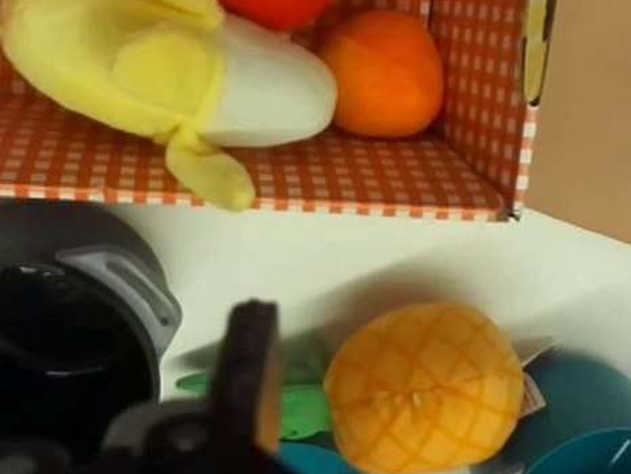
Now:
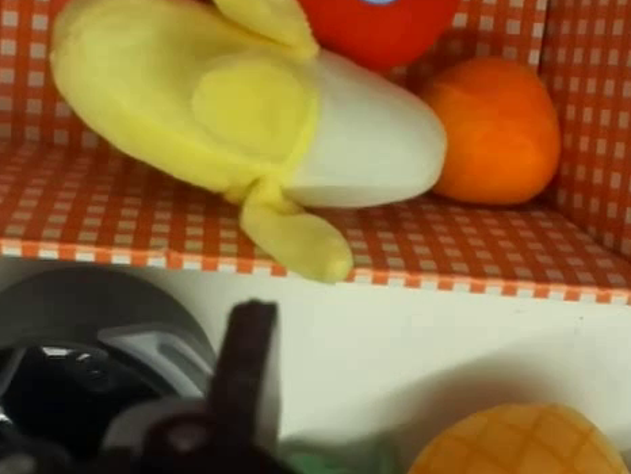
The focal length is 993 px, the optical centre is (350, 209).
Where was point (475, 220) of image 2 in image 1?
[371, 151]
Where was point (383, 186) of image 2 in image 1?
[282, 129]
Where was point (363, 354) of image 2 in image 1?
[292, 264]
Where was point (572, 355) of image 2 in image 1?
[472, 260]
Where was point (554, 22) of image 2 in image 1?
out of view
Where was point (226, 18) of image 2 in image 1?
out of view
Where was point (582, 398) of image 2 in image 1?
[484, 297]
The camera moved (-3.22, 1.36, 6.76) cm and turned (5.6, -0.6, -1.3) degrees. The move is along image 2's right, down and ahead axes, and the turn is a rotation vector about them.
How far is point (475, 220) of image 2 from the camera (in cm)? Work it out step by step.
In image 1: (371, 151)
Lens distortion: small
Corrected for the turn = (371, 151) rotated by (-5.6, 0.6, 1.3) degrees = (382, 249)
Shift in x = 382 - 475 = -93 px
Pixels from centre = 382 - 350 = 32 px
Depth = (focal length * move right - pixels from centre * move ahead) / shift = (993 * (-3.22) - 32 * 6.76) / (-93) = (-3197.46 - 216.32) / (-93) = -3413.78 / (-93) = 36.7 cm
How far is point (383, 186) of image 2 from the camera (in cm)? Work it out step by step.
In image 1: (282, 129)
Lens distortion: small
Corrected for the turn = (282, 129) rotated by (-5.6, 0.6, 1.3) degrees = (293, 225)
Shift in x = 293 - 383 = -90 px
Pixels from centre = 293 - 350 = -57 px
Depth = (focal length * move right - pixels from centre * move ahead) / shift = (993 * (-3.22) - (-57) * 6.76) / (-90) = (-3197.46 - (-385.32)) / (-90) = -2812.14 / (-90) = 31.2 cm
